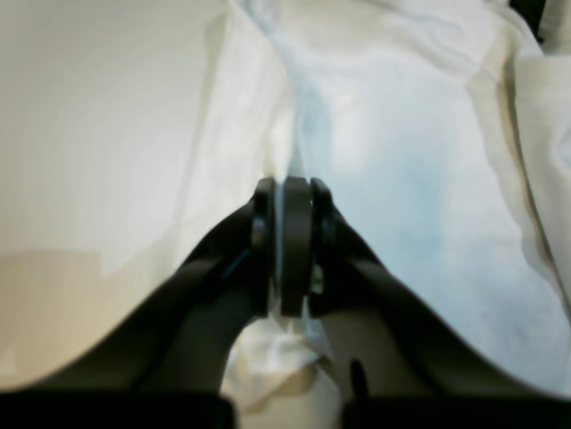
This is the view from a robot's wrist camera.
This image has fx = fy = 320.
Operator: Camera distance of the white t-shirt at pixel (411, 196), in centimeters? Return JSON.
Robot: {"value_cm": 17.4}
Operator: Which is at a greater distance from the camera, the surface at (9, 19) or the surface at (367, 332)? Return JSON.
Robot: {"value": "surface at (9, 19)"}
Operator: Distance, the white t-shirt at pixel (411, 196) to the surface at (146, 85), in centimeters? Return JSON.
Robot: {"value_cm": 16.0}
